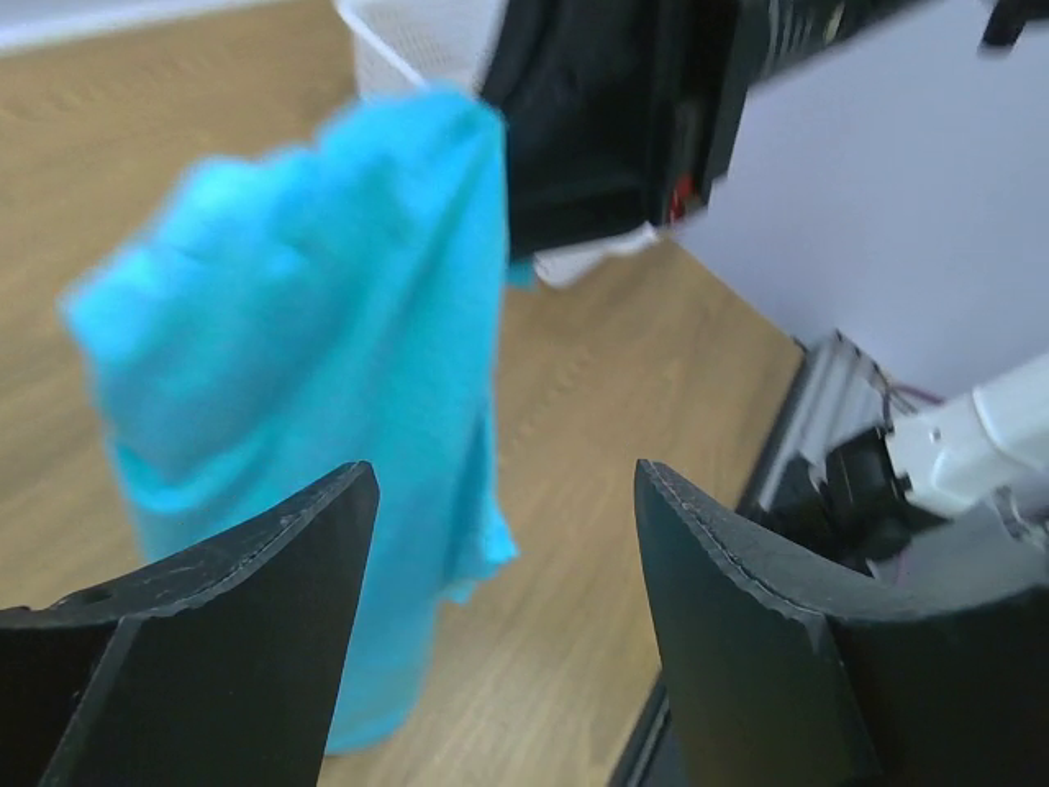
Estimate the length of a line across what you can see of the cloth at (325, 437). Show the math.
True size: about 12.7 cm
Opposite edges: (130, 503), (490, 382)
Apparent size = sqrt((490 - 130)^2 + (503 - 382)^2) = 380 px
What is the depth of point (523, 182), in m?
0.20
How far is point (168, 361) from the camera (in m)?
0.18
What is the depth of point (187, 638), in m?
0.07
